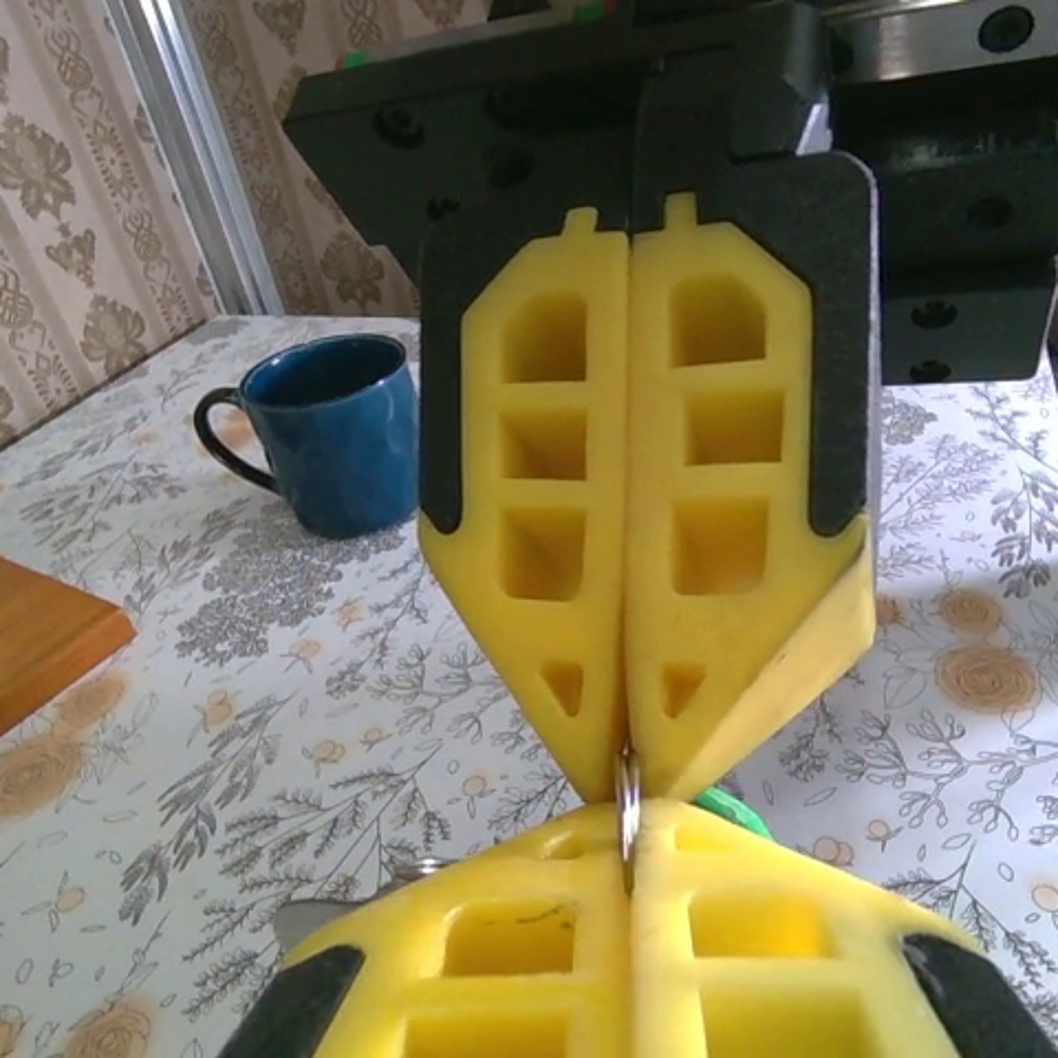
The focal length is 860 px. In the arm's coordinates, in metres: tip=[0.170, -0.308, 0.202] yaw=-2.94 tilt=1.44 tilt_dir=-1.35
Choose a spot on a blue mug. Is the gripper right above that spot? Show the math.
Blue mug: at (331, 402)
Where the gripper would land: (632, 844)
Gap right in the picture ≈ -0.155 m
Gap up in the picture ≈ 0.327 m
Picture right, in the arm's axes = (cos(yaw), sin(yaw)) = (cos(-2.94), sin(-2.94)) = (-0.980, -0.200)
Picture up, in the arm's axes = (-sin(yaw), cos(yaw)) = (0.200, -0.980)
Move = gap right × picture right + gap up × picture up = -0.155 × (-0.980, -0.200) + 0.327 × (0.200, -0.980) = (0.217, -0.289) m
New position = tip + move = (0.170, -0.308) + (0.217, -0.289) = (0.387, -0.597) m
Length of the move = √(0.217² + (-0.289)²) = 0.361 m
Lined up (within 0.02 m)? 0.361 ≥ 0.02, so no
